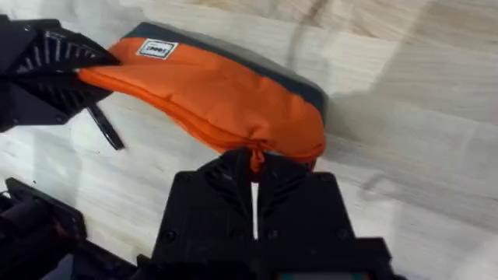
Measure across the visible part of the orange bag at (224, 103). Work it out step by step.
Physical span ≈ 19.3 cm
Opposite edges: (121, 62), (325, 144)
Apparent span = √((325 − 121)² + (144 − 62)²) = 220 px
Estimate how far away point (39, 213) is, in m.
0.523
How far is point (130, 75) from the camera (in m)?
0.229
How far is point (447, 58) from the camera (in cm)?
21.0
